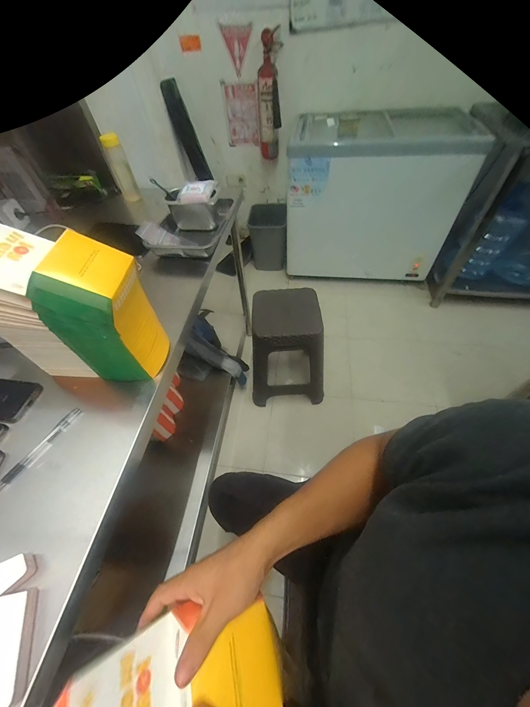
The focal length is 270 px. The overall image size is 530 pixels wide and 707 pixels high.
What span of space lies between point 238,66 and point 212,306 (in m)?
1.17

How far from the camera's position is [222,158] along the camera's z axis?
170.9 centimetres

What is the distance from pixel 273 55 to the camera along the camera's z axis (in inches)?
47.10

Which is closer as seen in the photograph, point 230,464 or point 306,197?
point 230,464

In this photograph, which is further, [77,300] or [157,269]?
[157,269]

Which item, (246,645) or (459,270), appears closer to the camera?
(246,645)

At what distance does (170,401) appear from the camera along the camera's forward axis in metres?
1.13

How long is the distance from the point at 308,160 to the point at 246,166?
2.297 ft

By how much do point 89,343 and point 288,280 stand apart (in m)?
1.56

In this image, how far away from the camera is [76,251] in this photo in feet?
1.17

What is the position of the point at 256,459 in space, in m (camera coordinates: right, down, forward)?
(-0.038, 0.472, 1.197)

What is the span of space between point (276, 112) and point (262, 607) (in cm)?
177.9

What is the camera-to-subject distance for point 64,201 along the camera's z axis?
3.171 ft

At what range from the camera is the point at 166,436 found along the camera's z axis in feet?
3.53

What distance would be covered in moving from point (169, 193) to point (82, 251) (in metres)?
0.54

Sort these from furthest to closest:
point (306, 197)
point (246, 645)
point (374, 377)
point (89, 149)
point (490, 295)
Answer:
point (490, 295) > point (374, 377) > point (306, 197) > point (89, 149) > point (246, 645)

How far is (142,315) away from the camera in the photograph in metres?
0.47

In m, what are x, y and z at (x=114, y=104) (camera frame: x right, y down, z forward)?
(-0.763, -1.265, 1.364)

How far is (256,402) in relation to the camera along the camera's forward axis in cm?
134.3

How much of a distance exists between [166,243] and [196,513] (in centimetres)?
86.7

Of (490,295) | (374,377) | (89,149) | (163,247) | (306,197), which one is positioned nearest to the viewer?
(163,247)

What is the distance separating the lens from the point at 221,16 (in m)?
1.17

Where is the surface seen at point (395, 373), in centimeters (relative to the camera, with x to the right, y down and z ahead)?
(74.6, 11.6, 152.7)
